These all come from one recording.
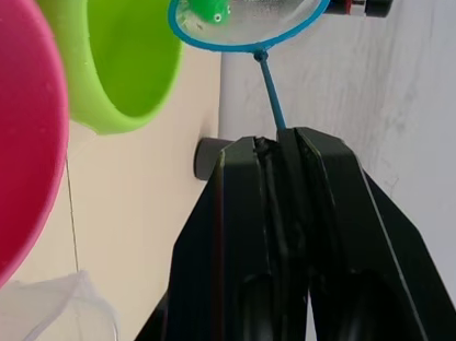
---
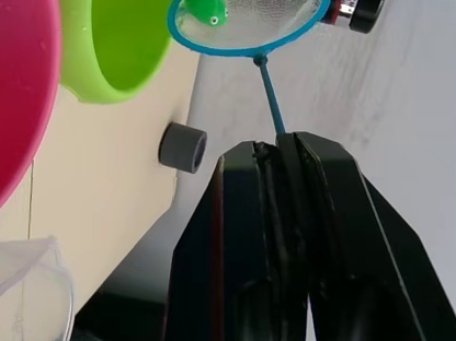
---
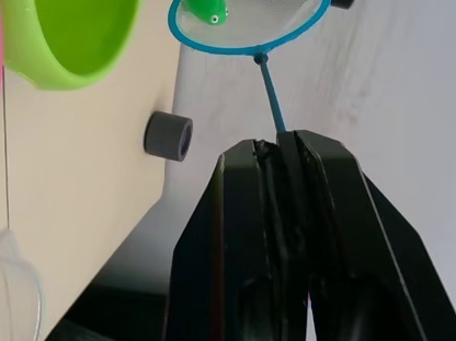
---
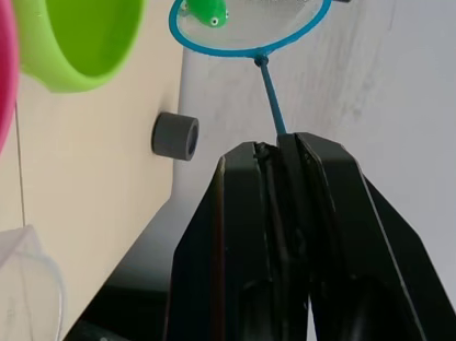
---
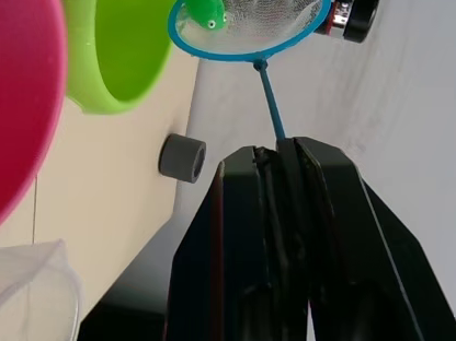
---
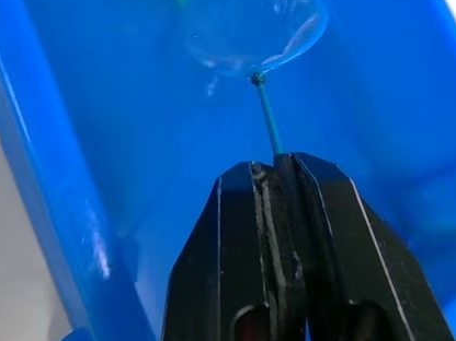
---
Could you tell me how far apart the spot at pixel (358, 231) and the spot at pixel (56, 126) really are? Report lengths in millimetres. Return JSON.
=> {"estimate_mm": 68}
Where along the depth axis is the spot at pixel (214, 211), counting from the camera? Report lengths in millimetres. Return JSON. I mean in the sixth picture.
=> {"estimate_mm": 71}
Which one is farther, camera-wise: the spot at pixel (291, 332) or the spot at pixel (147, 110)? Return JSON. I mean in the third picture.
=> {"estimate": "spot at pixel (147, 110)"}
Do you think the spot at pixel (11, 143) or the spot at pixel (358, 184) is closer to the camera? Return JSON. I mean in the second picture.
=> {"estimate": "spot at pixel (358, 184)"}
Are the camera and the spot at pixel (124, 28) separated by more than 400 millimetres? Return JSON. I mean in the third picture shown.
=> {"estimate": false}
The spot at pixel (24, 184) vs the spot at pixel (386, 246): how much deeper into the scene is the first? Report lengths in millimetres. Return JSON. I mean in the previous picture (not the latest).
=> {"estimate_mm": 89}
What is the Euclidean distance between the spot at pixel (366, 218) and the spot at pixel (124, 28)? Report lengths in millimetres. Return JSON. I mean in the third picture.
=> {"estimate_mm": 210}
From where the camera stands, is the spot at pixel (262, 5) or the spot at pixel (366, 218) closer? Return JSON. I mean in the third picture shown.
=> {"estimate": "spot at pixel (366, 218)"}
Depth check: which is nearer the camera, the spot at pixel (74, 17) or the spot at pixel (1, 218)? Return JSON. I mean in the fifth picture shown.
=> {"estimate": "spot at pixel (1, 218)"}
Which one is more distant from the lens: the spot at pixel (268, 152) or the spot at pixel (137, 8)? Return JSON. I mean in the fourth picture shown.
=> {"estimate": "spot at pixel (137, 8)"}
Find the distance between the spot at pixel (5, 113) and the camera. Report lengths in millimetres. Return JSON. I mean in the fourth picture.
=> {"estimate_mm": 158}
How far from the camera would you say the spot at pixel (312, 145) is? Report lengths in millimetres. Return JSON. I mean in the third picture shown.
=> {"estimate_mm": 77}
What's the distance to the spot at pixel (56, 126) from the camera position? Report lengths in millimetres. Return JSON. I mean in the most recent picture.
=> {"estimate_mm": 96}
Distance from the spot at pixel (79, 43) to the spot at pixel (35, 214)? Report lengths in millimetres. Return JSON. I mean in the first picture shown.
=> {"estimate_mm": 69}
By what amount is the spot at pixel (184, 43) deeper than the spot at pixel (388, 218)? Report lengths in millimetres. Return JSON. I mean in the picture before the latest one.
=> {"estimate_mm": 147}
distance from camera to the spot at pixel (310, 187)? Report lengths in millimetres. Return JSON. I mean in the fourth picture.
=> {"estimate_mm": 72}
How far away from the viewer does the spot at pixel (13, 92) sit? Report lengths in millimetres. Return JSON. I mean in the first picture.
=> {"estimate_mm": 151}
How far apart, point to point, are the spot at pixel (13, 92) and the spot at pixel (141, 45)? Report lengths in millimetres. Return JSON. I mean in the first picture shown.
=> {"estimate_mm": 102}
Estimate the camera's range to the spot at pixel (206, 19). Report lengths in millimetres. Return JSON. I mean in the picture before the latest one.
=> {"estimate_mm": 208}
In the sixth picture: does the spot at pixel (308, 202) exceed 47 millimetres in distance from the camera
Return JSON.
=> {"estimate": true}
